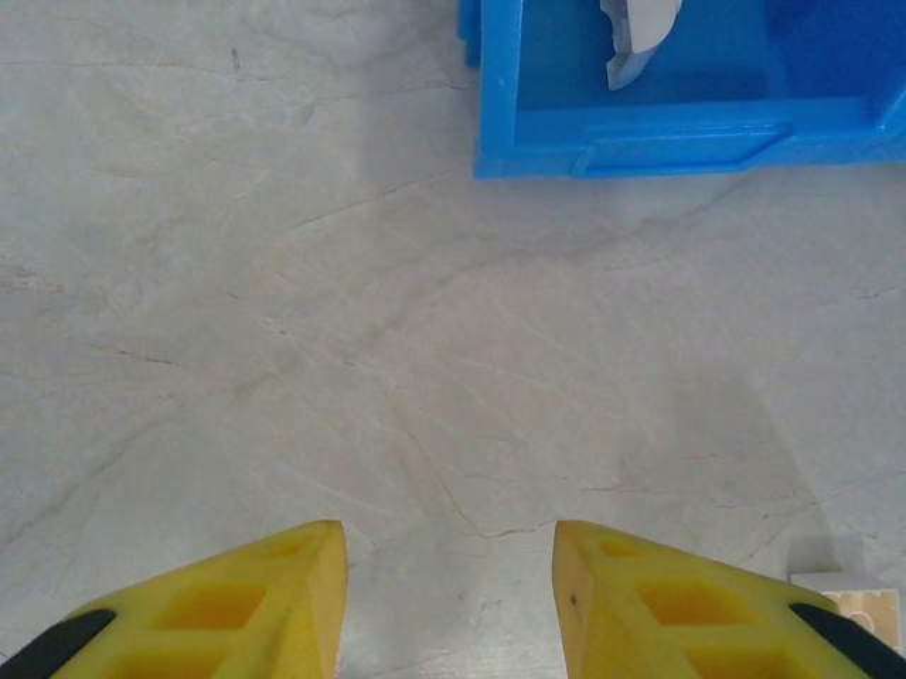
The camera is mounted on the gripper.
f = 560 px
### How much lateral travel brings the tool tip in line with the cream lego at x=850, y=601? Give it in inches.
right by 6.5 inches

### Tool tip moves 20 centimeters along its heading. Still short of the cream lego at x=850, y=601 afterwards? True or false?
false

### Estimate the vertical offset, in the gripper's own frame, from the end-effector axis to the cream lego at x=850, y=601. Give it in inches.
down by 4.8 inches

